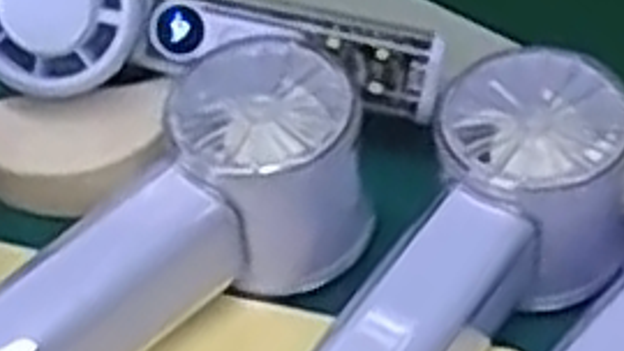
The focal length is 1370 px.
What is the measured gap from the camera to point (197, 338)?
0.401 meters

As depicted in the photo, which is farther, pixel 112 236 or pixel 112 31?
pixel 112 31

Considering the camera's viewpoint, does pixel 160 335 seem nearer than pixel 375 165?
Yes

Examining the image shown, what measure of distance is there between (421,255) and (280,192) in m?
0.049

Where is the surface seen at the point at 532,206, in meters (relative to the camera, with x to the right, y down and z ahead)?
(0.061, 0.009, 0.375)

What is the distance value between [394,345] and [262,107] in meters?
0.083

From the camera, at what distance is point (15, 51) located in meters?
0.438

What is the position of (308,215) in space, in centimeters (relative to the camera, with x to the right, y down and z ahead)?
(-0.1, 1.2, 40.3)

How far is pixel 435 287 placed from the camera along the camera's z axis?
14.23 inches

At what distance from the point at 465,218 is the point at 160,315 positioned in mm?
91

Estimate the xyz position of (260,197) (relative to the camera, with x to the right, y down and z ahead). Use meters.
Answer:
(-0.015, 0.006, 0.389)

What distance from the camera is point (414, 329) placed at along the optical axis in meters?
0.355

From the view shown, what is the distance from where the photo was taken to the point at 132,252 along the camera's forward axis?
0.378 metres

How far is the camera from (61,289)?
372 mm

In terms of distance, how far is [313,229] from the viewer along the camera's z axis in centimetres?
40.6

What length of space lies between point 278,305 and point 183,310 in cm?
3.3

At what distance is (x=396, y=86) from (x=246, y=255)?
81 mm

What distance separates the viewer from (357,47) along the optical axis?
44.4cm

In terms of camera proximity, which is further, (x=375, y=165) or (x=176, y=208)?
(x=375, y=165)

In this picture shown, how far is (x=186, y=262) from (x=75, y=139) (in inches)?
3.02

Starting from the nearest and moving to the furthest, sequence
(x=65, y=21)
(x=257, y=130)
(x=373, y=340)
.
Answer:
(x=373, y=340)
(x=257, y=130)
(x=65, y=21)

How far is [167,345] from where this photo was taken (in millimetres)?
395

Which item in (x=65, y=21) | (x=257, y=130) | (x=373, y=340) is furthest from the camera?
(x=65, y=21)
